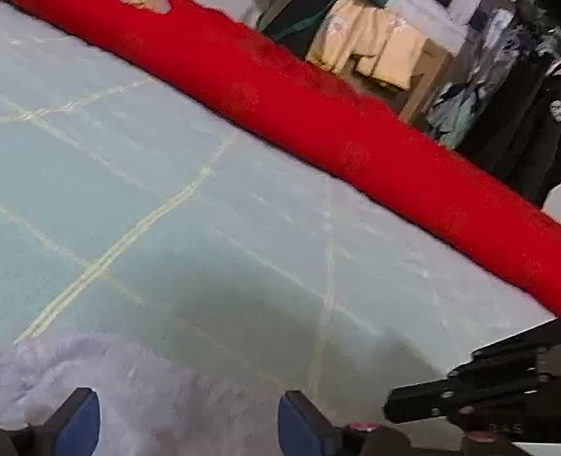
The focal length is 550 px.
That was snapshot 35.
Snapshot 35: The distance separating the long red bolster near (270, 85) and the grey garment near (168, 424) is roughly 68.4 centimeters.
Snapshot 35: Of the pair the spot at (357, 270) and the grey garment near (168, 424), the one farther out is the spot at (357, 270).
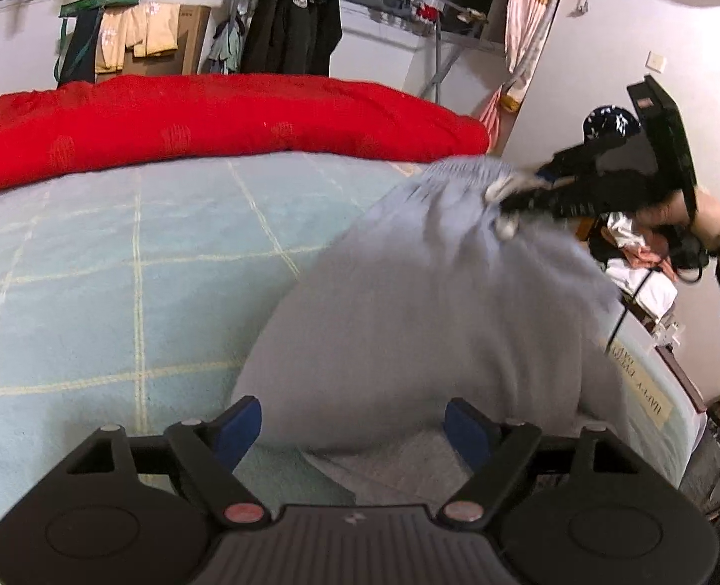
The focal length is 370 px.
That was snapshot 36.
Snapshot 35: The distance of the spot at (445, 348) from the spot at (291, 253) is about 18.4 centimeters.
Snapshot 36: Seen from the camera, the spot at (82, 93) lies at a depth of 52.8 centimeters.
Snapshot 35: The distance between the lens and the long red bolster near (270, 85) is 83.6 centimeters.
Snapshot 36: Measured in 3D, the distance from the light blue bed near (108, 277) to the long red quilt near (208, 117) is 36.7 centimeters.
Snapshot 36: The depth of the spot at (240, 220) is 42.7 centimeters.
